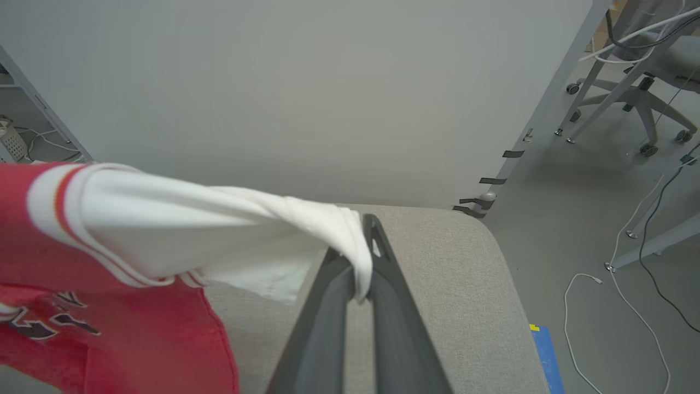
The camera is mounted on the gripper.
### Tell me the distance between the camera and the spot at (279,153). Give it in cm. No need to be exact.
70 cm

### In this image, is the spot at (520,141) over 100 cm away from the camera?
no

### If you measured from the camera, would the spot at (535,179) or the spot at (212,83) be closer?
the spot at (212,83)

